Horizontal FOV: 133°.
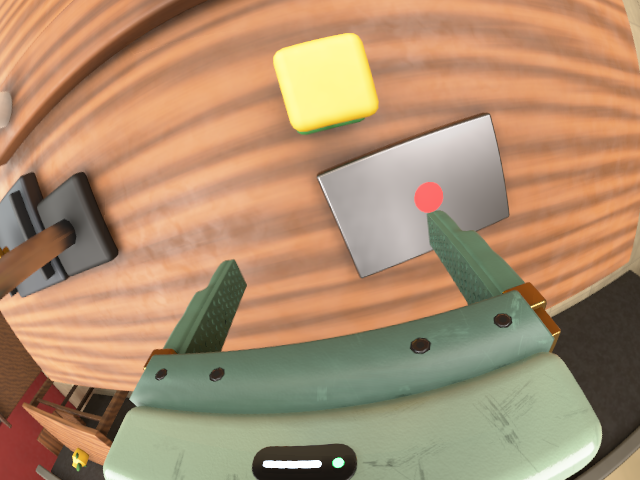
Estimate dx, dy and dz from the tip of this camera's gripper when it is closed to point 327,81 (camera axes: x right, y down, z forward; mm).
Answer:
(-2, -96, -15)

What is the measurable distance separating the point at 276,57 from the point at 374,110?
65 millimetres

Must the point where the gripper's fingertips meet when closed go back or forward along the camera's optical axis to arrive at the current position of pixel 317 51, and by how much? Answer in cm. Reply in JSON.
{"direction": "back", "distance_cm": 2.2}

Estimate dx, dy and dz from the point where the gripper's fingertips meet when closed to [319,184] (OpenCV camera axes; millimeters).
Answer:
(-7, -66, 137)

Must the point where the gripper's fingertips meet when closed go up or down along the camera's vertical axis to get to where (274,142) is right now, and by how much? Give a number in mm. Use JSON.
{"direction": "up", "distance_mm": 113}

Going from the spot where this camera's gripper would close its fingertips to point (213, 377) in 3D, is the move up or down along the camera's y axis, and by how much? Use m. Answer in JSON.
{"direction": "down", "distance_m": 0.028}

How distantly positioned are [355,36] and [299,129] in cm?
6.6

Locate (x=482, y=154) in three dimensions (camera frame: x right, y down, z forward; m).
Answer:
(0.189, -0.099, 0.271)

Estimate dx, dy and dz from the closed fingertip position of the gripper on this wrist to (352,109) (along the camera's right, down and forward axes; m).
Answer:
(0.012, -0.081, -0.008)

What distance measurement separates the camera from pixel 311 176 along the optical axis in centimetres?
30.2

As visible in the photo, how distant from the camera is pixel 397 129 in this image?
0.918 ft

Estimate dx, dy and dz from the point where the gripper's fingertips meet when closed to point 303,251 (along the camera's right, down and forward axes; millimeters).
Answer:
(-27, 8, 187)

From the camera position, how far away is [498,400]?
0.118 feet

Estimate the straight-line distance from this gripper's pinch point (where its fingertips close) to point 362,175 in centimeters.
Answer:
15.6

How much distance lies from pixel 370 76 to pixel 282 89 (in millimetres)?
52

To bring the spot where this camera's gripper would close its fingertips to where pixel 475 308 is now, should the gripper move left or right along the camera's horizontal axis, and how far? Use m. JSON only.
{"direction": "right", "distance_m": 0.032}

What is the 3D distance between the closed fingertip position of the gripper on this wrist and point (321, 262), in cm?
19.5

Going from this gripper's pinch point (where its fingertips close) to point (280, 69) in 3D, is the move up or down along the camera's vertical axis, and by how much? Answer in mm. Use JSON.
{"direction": "up", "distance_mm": 104}

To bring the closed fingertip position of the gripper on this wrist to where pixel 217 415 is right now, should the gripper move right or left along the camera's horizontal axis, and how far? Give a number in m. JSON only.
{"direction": "left", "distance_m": 0.029}

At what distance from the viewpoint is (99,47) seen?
0.623ft
